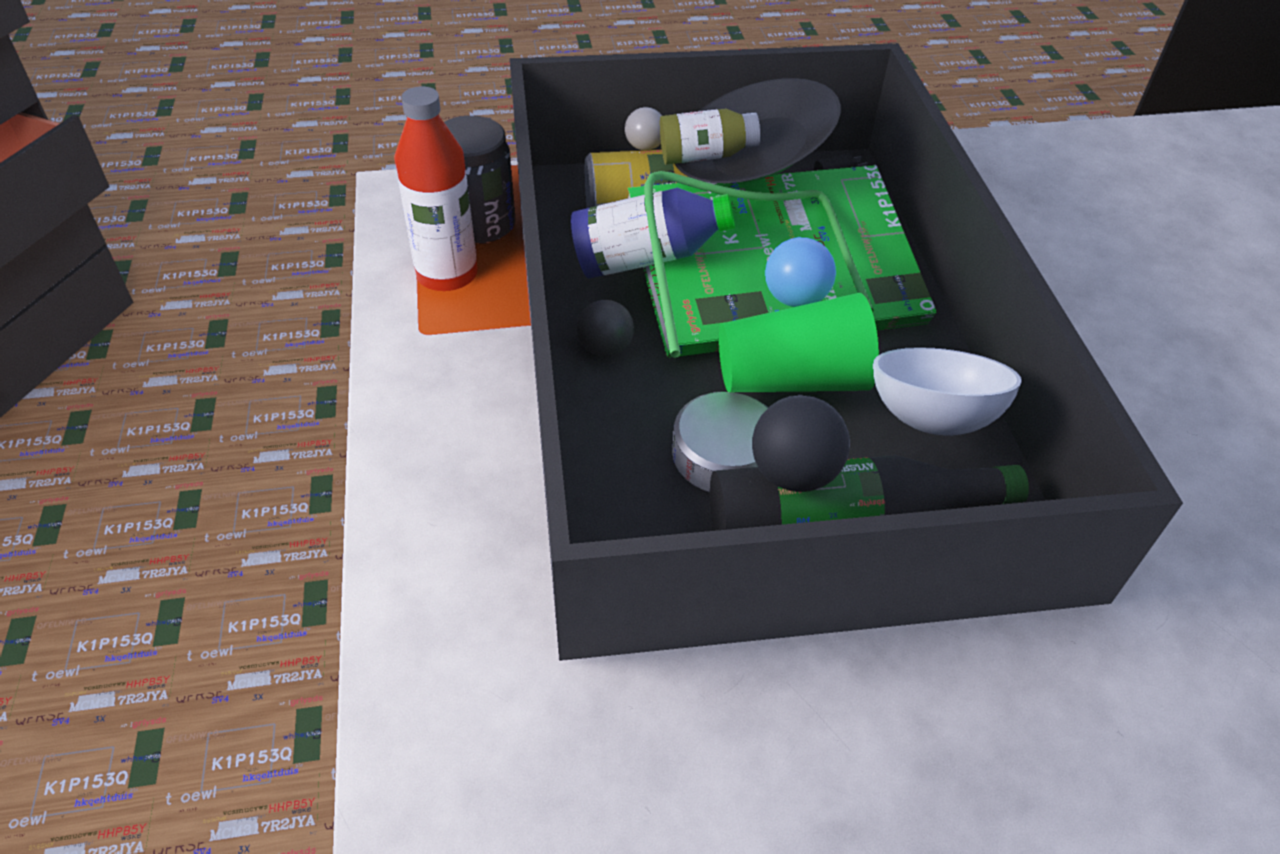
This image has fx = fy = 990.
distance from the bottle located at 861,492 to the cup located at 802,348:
13 cm.
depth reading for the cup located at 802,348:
76 cm.
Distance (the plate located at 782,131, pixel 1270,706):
61 cm.
